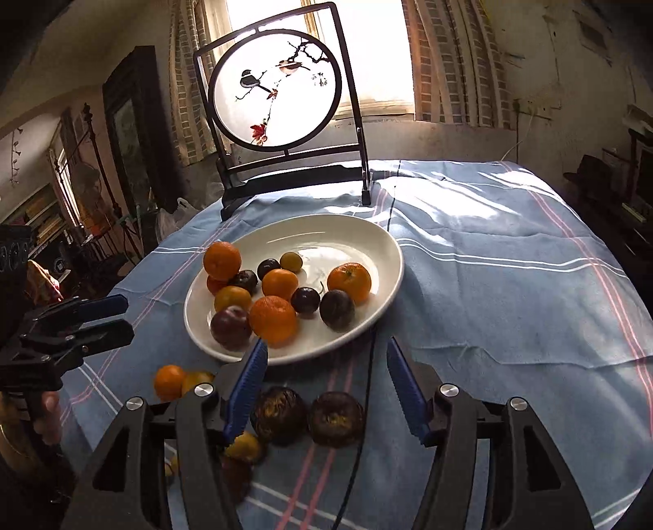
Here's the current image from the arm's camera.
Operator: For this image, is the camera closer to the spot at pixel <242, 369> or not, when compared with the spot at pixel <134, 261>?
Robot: Yes
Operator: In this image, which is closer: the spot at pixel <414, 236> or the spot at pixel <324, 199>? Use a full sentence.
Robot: Checking the spot at pixel <414, 236> against the spot at pixel <324, 199>, the one with less depth is the spot at pixel <414, 236>.
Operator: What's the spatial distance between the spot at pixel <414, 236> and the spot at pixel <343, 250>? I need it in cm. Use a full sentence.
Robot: The distance from the spot at pixel <414, 236> to the spot at pixel <343, 250> is 10.1 cm.
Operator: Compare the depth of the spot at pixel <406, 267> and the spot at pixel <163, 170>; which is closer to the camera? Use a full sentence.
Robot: Of the spot at pixel <163, 170> and the spot at pixel <406, 267>, the one nearer the lens is the spot at pixel <406, 267>.
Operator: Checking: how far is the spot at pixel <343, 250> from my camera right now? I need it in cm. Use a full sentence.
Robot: The range from the camera to the spot at pixel <343, 250> is 32.9 cm.
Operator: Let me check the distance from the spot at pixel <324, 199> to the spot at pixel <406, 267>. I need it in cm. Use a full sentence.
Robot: A string stretched from the spot at pixel <324, 199> to the spot at pixel <406, 267> would measure 31.8 cm.
